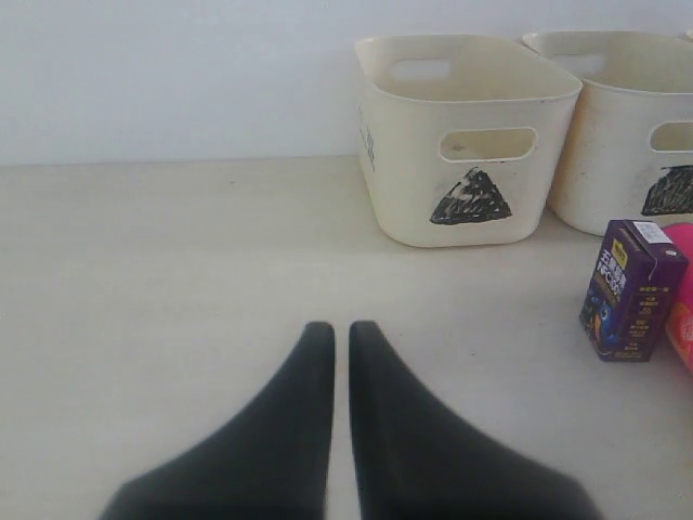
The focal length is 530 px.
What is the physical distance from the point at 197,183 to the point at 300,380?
575mm

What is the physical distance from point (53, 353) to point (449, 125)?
1.123 feet

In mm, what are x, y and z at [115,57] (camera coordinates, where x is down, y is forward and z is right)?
(-202, 611, -260)

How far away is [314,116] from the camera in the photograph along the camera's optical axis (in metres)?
0.670

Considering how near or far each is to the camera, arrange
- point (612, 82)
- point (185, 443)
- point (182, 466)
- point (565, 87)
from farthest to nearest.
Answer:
point (612, 82) → point (565, 87) → point (185, 443) → point (182, 466)

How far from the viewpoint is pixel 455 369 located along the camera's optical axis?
0.373 metres

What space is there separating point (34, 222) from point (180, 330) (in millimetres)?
256

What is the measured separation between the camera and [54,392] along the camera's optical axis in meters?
0.360

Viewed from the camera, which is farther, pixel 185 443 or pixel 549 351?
pixel 549 351

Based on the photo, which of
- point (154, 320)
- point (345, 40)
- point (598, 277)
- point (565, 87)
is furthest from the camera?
point (345, 40)

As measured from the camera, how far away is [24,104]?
24.84 inches

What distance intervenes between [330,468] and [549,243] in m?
0.314

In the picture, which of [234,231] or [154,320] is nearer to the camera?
[154,320]

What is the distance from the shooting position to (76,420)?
34.0cm

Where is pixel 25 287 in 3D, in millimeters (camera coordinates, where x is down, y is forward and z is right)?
(44, 460, -272)

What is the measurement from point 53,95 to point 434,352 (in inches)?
20.96

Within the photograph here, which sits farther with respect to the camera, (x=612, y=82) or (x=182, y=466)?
(x=612, y=82)

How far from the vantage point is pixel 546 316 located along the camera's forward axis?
420mm

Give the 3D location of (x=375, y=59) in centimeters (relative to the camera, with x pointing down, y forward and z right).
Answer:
(-20.7, 62.5, 3.7)

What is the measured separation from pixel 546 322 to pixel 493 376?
0.078 m

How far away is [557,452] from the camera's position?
1.040 feet

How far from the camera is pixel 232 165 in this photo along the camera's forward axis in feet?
2.220

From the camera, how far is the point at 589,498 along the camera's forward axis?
292 millimetres
